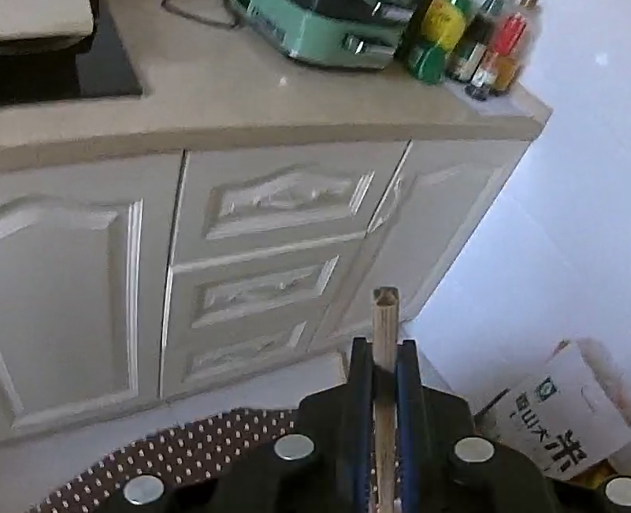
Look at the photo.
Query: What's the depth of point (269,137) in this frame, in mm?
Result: 638 mm
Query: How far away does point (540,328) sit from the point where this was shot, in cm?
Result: 109.5 cm
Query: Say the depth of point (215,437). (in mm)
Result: 391 mm
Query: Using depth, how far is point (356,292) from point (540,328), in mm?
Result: 465 mm
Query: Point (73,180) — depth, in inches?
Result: 20.7 in
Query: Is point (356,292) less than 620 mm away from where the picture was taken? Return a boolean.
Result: false
